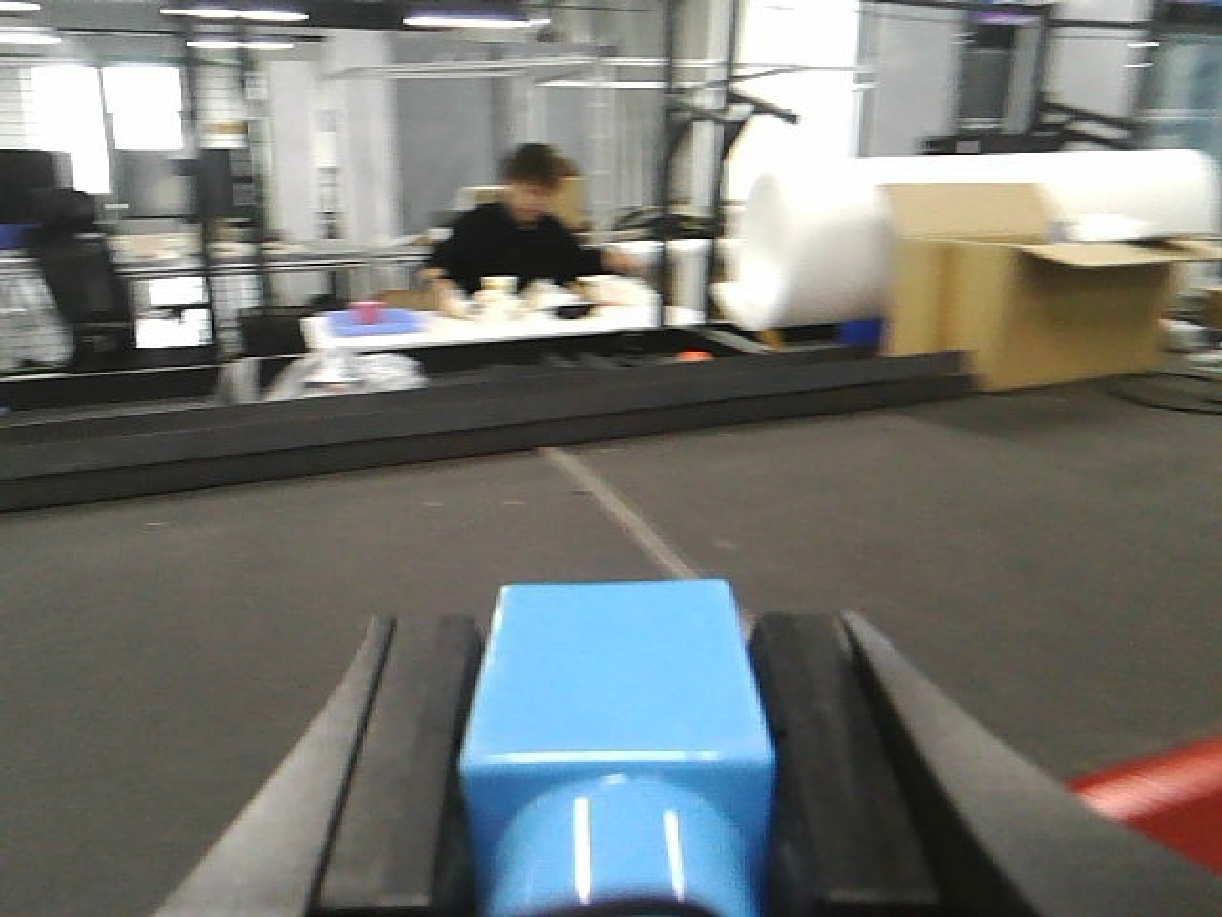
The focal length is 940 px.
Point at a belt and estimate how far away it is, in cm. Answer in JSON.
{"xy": [193, 575], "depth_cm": 92.6}
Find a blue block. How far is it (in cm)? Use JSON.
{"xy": [615, 707], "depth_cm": 9.0}
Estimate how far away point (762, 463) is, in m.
1.230
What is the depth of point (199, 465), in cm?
117.2
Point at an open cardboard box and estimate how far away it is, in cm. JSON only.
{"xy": [1032, 287], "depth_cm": 147.5}
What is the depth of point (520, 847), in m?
0.080
